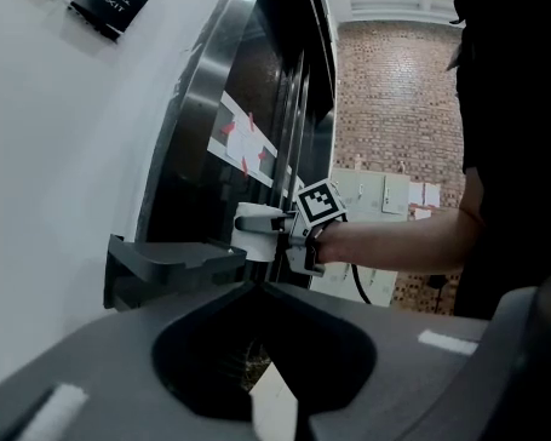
The distance from the holder at (172, 262) to point (279, 179) is 101.0cm.
The camera depth at the holder at (172, 262) is 14.7cm.
The estimated depth of point (262, 125) from the camera is 88.9cm.
